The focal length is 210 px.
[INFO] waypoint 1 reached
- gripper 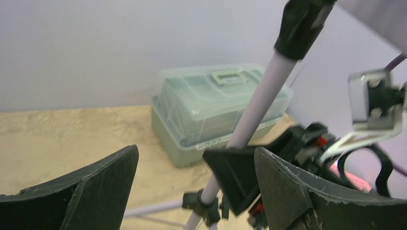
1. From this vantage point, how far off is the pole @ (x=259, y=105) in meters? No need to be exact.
0.19
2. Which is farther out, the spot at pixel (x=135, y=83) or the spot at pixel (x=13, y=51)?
spot at pixel (x=135, y=83)
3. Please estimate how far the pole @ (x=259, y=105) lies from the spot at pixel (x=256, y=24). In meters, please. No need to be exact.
0.61
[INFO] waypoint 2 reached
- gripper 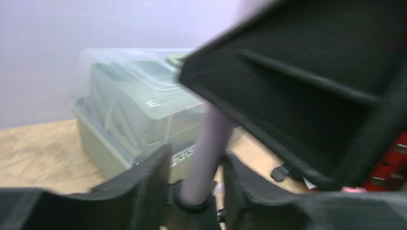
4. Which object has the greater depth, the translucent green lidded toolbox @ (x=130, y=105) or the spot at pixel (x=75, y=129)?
spot at pixel (x=75, y=129)
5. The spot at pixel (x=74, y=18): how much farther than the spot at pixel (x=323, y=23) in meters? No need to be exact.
0.33
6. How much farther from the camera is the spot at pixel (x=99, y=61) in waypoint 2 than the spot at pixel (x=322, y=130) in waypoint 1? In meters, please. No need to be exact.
0.16
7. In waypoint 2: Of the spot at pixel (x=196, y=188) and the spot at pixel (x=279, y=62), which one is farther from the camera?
spot at pixel (x=196, y=188)
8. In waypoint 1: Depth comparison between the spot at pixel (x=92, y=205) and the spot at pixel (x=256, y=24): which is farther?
spot at pixel (x=256, y=24)
